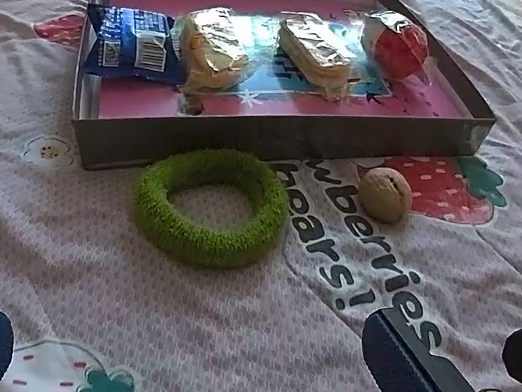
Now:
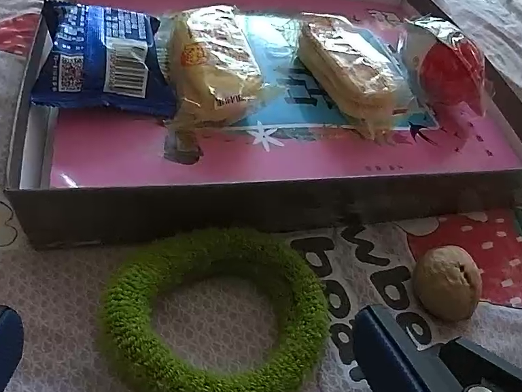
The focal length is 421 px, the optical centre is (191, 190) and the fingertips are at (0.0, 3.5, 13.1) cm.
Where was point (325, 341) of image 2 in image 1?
[287, 223]
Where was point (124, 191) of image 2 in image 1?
[150, 120]
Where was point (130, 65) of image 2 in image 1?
[153, 49]
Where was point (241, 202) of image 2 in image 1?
[231, 138]
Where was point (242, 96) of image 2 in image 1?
[232, 68]
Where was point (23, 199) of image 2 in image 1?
[83, 125]
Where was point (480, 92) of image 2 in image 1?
[424, 66]
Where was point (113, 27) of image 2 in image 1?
[140, 23]
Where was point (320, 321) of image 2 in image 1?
[281, 204]
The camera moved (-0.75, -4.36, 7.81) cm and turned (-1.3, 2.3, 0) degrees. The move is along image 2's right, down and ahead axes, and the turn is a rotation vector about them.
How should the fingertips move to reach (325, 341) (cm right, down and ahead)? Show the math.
In image 1: (287, 223)
Lens distortion: too large to triangulate
Depth ≈ 13.4 cm
Right of the camera ≈ 4.7 cm
Down from the camera ≈ 5.2 cm
Offset = (right, down, depth) - fingertips = (4.7, 5.2, 13.4) - (0.0, 3.5, 13.1) = (4.7, 1.7, 0.3) cm
If I closed now, would that point be between the fingertips? maybe
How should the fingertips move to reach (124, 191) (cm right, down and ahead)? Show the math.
In image 1: (150, 120)
Lens distortion: small
With the camera's turn undone = (150, 120) rotated by (1.3, -2.3, 0) degrees = (133, 110)
Disparity in y = 110 - 191 = -81 px
Pixels from centre = 110 - 190 = -80 px
Depth = (focal length · move down - pixels from centre · move ahead) / disparity = (421 · (-4.36) - (-80) · 7.81) / (-81) = (-1835.56 - (-624.8)) / (-81) = -1210.76 / (-81) = 14.9 cm
Right of the camera = (x - centre x) · depth / focal length = (124 - 191) · 14.9 / 421 = -2.4 cm
Down from the camera = (y - centre y) · depth / focal length = (191 - 190) · 14.9 / 421 = 0.0 cm
Offset = (right, down, depth) - fingertips = (-2.4, 0.0, 14.9) - (0.0, 3.5, 13.1) = (-2.4, -3.5, 1.8) cm
If I closed now, would that point be between the fingertips? no
